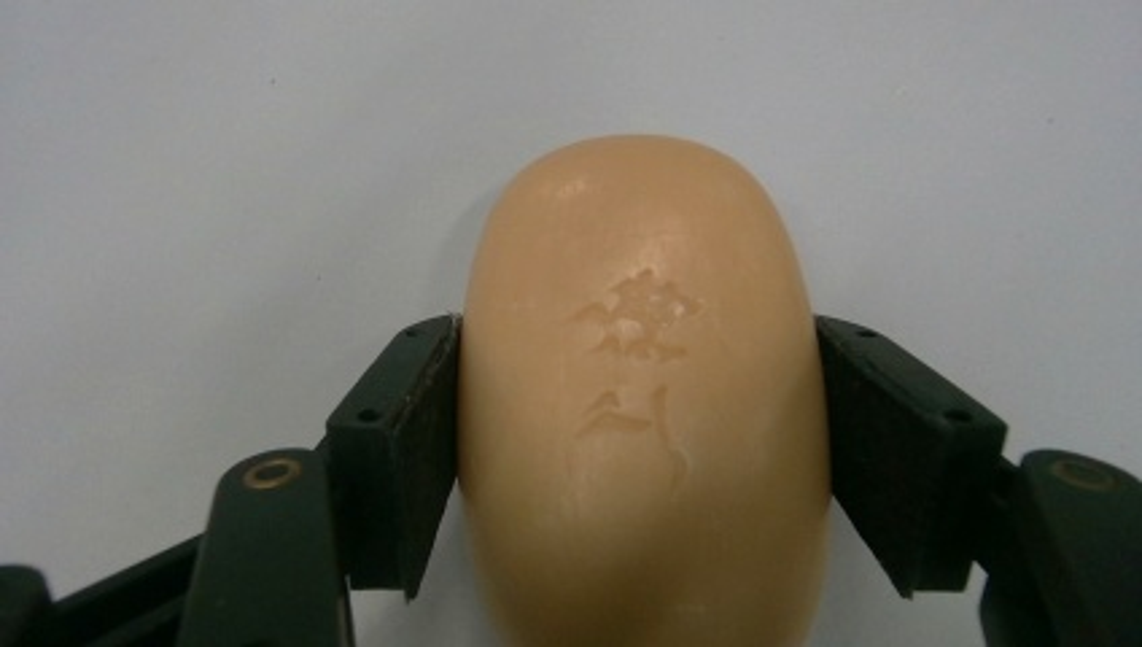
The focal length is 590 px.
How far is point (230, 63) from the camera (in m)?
0.137
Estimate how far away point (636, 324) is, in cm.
7.9
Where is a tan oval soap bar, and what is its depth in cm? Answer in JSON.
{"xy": [645, 440], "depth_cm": 7.4}
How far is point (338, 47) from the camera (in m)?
0.137
